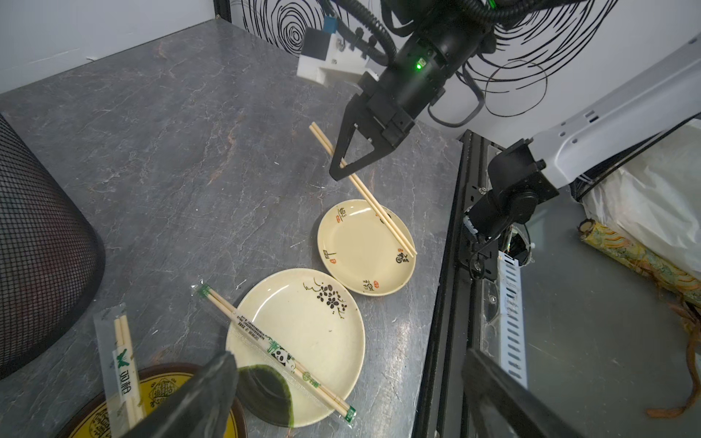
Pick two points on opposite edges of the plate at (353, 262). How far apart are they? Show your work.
Physical span ≈ 14.5 cm
Edges: (327, 212), (395, 291)
Apparent span = √((395 - 327)² + (291 - 212)²) = 104 px
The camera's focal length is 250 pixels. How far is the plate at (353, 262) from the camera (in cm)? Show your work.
Distance = focal length · physical span / apparent span = 250 · 14.5 / 104 = 34.9 cm
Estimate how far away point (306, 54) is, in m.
0.261
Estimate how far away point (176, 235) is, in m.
0.315
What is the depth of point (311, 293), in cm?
31.4
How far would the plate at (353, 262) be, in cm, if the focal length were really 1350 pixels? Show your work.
Distance = focal length · physical span / apparent span = 1350 · 14.5 / 104 = 188.2 cm
